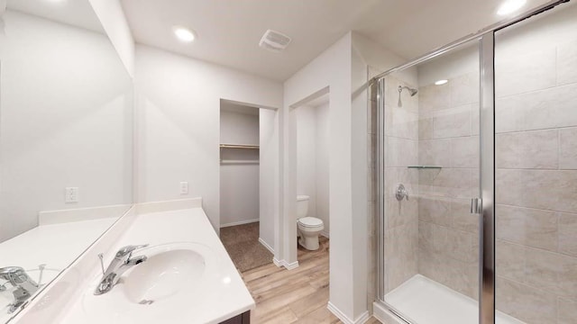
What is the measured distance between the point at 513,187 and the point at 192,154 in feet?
9.02

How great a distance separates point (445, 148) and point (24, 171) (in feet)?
8.61

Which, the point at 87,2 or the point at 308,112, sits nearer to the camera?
the point at 87,2

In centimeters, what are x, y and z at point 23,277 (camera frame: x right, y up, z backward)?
(-73, -32, -51)

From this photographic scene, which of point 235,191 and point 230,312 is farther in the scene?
point 235,191

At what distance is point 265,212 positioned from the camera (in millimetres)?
2830

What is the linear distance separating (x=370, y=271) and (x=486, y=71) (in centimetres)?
163

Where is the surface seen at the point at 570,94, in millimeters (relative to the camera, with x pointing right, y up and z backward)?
(1856, 448, -1215)

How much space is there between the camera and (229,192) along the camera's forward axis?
3.84 m

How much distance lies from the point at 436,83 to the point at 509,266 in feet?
5.42

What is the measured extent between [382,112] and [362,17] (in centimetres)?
75

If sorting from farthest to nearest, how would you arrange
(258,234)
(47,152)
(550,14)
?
(258,234) > (550,14) > (47,152)

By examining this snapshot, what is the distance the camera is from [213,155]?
1956 millimetres

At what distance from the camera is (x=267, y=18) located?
1.36 meters

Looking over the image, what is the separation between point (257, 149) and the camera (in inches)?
162

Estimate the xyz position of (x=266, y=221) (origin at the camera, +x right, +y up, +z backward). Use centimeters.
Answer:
(-34, -91, -280)

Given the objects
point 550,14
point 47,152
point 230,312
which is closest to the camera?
point 230,312

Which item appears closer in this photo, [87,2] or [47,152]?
[47,152]

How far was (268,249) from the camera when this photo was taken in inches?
107

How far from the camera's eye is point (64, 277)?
624 mm

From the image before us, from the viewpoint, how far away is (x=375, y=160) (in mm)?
1634

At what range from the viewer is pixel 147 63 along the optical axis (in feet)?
5.44

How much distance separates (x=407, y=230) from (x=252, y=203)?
2981 mm
